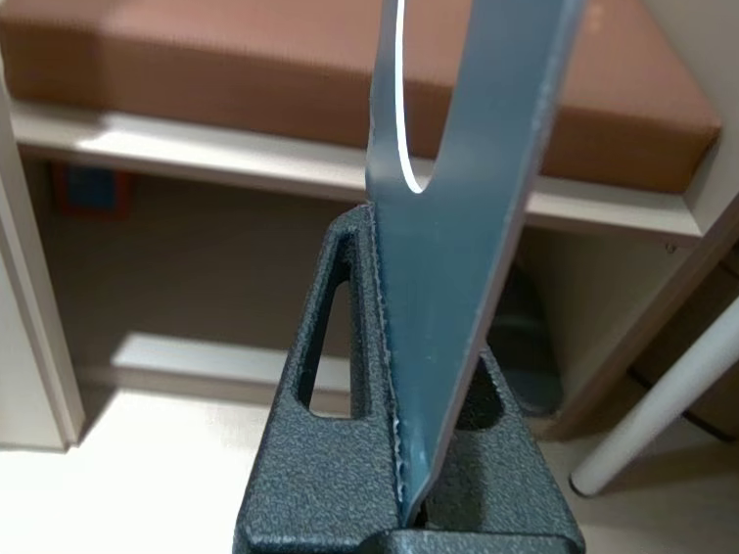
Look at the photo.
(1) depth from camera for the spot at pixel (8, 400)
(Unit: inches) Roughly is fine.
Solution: 27 inches
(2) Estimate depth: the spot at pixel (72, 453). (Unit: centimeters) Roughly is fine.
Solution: 77 centimeters
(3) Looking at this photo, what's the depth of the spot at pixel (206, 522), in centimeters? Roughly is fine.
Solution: 76 centimeters
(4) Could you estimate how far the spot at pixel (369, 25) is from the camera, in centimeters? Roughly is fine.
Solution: 60 centimeters
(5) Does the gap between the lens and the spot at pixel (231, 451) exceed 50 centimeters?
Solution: yes
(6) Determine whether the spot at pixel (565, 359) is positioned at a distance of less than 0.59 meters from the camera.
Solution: no
